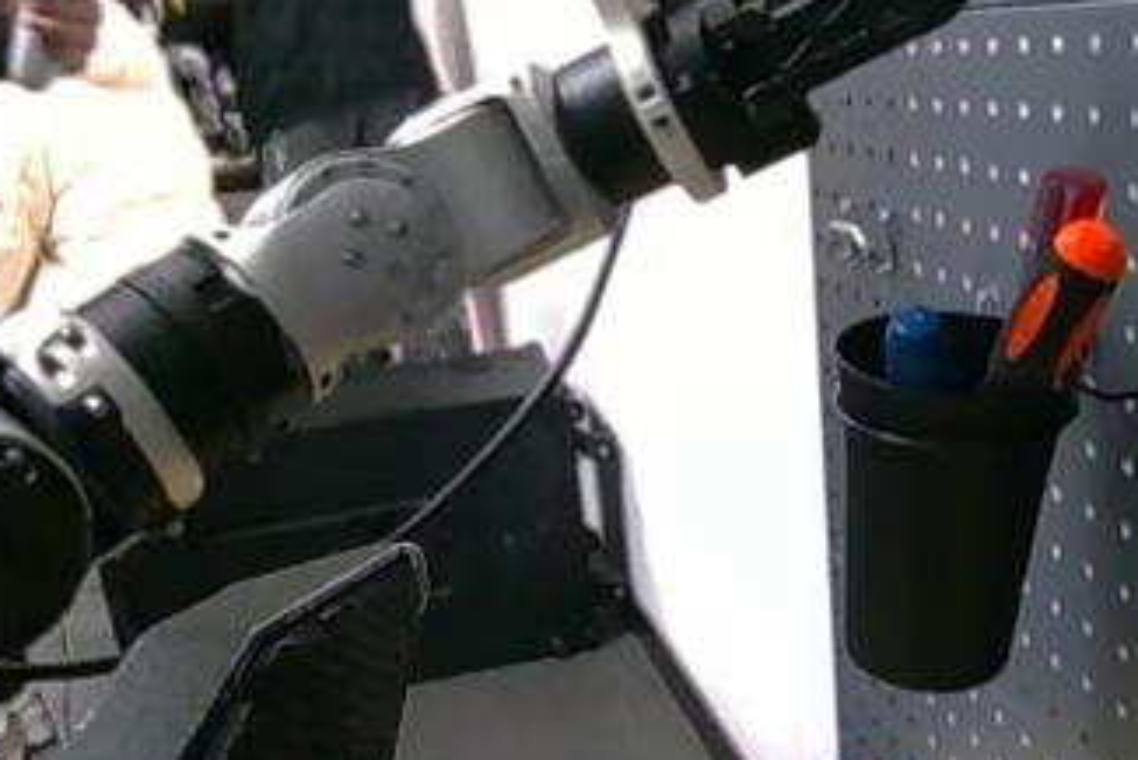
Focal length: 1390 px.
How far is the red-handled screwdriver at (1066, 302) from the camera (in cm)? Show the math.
True size ~ 5.4 cm
Edges: (1017, 387), (1109, 230)
Size in the image = sqrt((1109 - 1017)**2 + (387 - 230)**2) = 182 px
Distance from the camera = focal length * true size / size in the image = 1390 * 5.4 / 182 = 41.2 cm
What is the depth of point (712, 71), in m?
0.413
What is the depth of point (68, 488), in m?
0.340
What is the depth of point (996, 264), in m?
0.553
